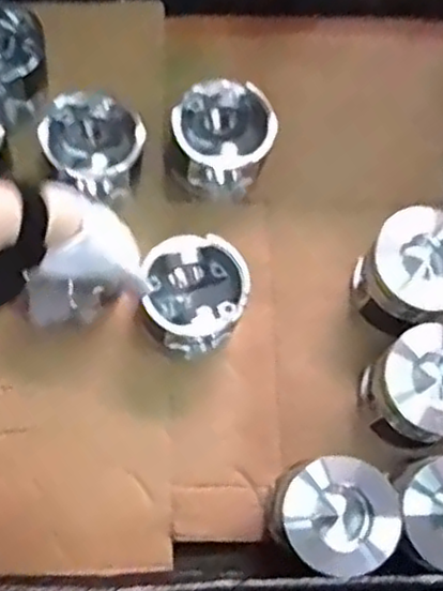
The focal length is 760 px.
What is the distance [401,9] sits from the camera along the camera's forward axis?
1063 mm

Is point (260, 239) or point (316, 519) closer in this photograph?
point (316, 519)

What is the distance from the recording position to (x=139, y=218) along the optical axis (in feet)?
3.111

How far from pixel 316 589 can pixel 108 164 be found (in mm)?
594

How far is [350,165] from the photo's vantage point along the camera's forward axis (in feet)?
3.092

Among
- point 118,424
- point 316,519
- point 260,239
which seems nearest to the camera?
point 316,519

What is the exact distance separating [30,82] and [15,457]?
0.436m

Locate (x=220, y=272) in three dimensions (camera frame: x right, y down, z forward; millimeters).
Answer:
(-3, -23, 829)

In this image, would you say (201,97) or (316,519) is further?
(201,97)

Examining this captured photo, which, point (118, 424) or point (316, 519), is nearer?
point (316, 519)

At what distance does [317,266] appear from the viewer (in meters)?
0.923

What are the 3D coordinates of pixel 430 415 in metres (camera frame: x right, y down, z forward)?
(0.215, 0.127, 0.810)

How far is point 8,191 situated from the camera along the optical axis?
0.447m

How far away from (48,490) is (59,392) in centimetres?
11.3

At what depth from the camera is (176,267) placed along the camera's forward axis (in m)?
0.806

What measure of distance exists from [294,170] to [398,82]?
159 millimetres

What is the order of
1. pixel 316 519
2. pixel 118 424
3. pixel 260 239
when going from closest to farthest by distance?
1. pixel 316 519
2. pixel 118 424
3. pixel 260 239

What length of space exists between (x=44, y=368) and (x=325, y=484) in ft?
1.116

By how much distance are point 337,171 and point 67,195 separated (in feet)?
1.666

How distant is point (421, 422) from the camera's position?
81.5 centimetres

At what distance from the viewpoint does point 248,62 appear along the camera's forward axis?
0.977 meters

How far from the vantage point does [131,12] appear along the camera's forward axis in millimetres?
1003

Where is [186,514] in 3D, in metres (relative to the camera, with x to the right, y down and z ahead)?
(-0.038, 0.235, 0.795)
